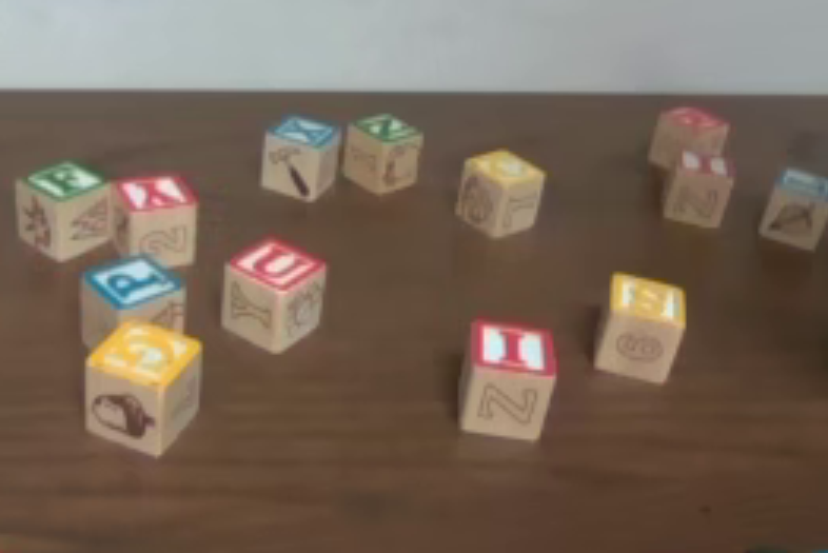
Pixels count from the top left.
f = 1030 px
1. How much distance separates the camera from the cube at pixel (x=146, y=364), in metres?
0.343
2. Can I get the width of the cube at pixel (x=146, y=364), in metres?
0.041
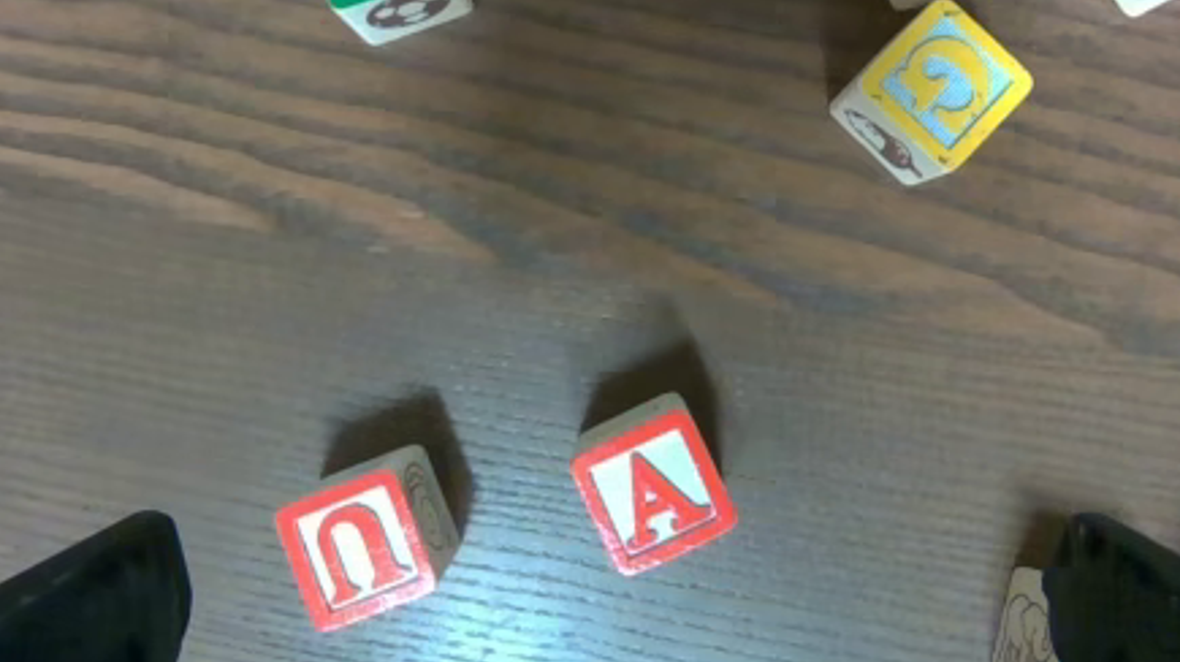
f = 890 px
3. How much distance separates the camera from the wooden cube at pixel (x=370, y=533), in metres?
0.200
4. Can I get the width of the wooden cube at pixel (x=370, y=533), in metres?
0.037
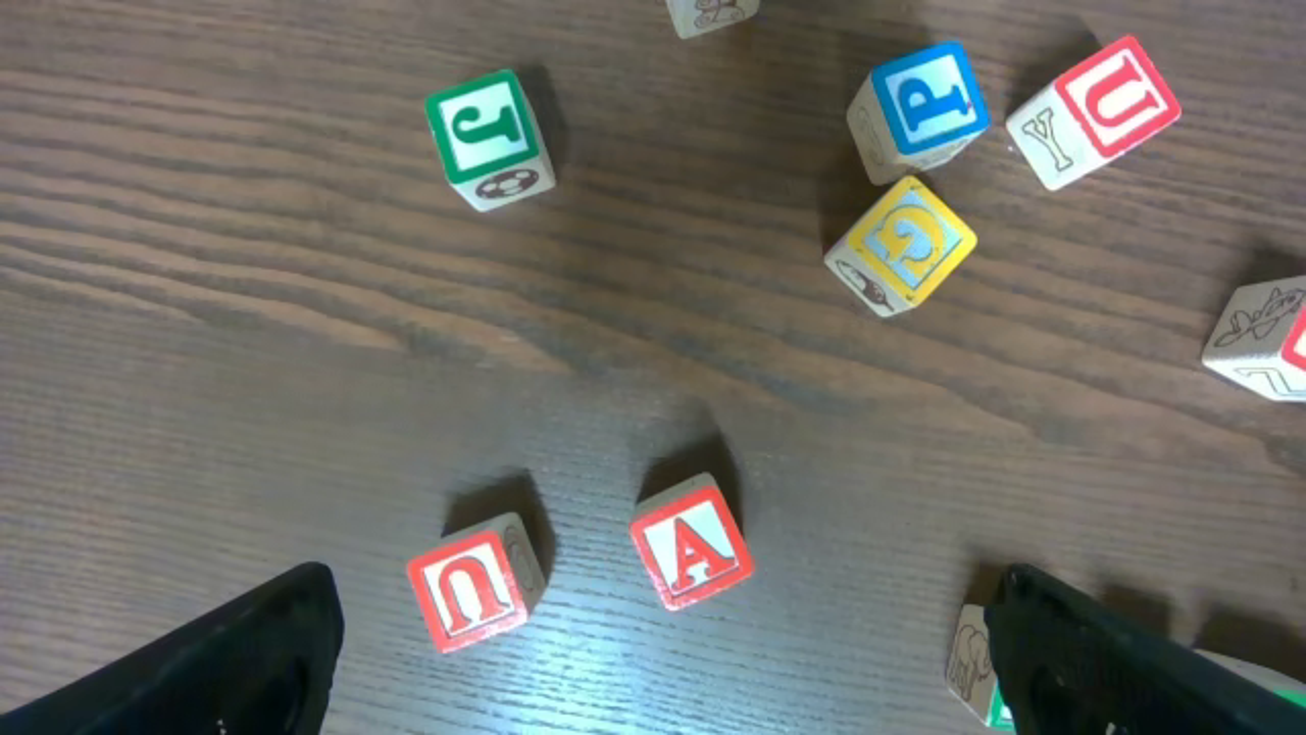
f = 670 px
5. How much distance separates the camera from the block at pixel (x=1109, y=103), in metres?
0.201
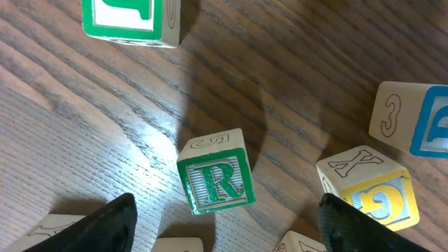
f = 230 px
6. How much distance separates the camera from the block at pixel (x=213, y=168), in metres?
0.097
